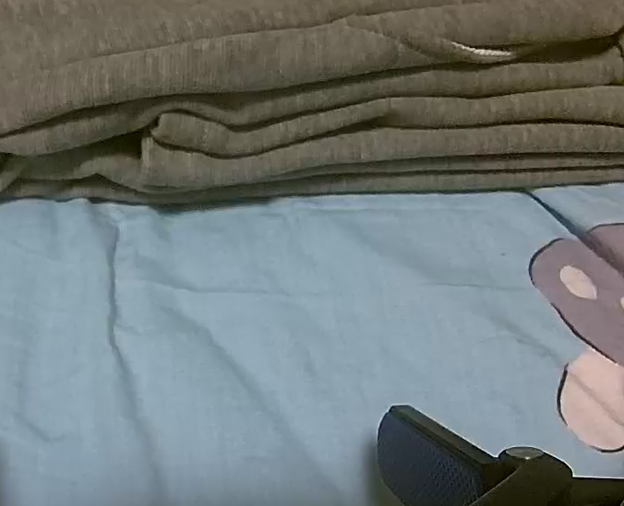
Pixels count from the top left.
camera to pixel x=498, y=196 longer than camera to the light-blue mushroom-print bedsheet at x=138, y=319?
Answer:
yes
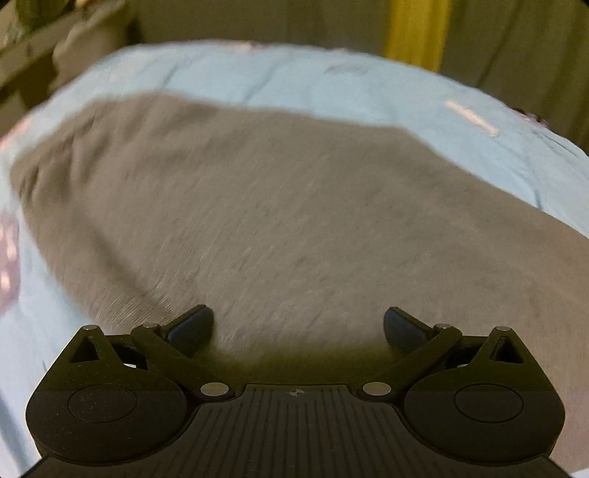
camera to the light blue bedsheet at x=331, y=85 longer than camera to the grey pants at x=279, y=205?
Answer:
yes
